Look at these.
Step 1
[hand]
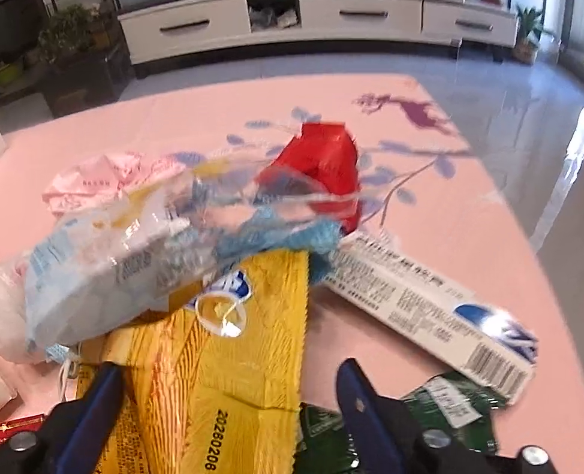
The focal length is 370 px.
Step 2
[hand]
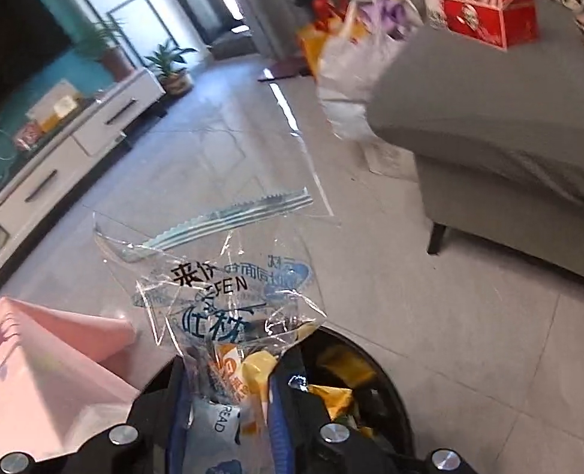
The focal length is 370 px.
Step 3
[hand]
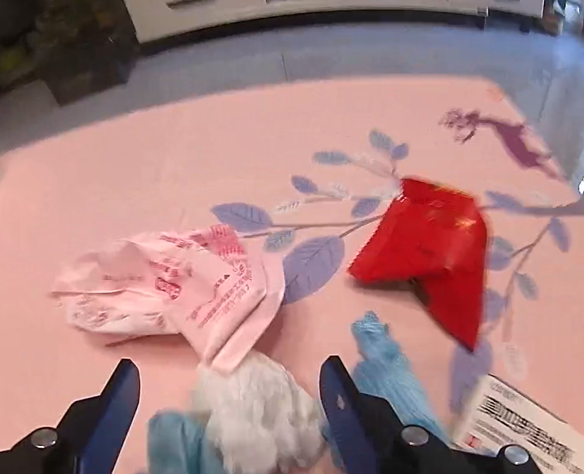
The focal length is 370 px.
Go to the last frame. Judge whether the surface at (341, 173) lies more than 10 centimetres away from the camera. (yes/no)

yes

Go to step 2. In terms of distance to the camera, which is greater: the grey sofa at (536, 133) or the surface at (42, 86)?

the surface at (42, 86)

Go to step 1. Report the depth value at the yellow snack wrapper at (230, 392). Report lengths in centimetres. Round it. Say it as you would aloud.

ten centimetres

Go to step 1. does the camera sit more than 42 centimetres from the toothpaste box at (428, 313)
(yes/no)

no

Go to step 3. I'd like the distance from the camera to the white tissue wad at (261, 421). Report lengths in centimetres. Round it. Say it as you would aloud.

thirteen centimetres

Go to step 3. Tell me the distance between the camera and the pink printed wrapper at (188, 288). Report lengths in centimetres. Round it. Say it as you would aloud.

sixteen centimetres

